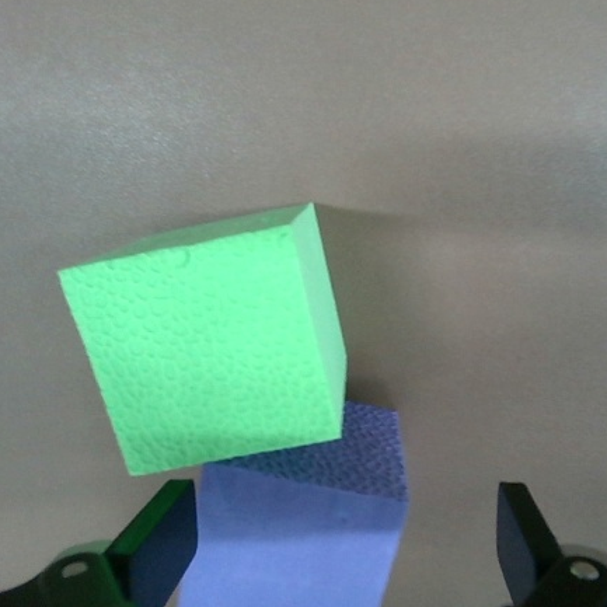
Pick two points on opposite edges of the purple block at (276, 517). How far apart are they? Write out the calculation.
True span: about 5.9 cm
Endpoints: (198, 503), (398, 539)
Apparent span = sqrt((398 - 198)^2 + (539 - 503)^2) = 203 px
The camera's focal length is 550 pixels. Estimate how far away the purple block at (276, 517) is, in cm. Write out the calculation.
Distance = focal length * true span / apparent span = 550 * 5.9 / 203 = 16.0 cm
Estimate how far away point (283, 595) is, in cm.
16.4
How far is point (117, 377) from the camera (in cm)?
14.2
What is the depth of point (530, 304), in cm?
20.5
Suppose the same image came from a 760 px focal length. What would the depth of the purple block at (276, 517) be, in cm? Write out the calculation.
Distance = focal length * true span / apparent span = 760 * 5.9 / 203 = 22.1 cm
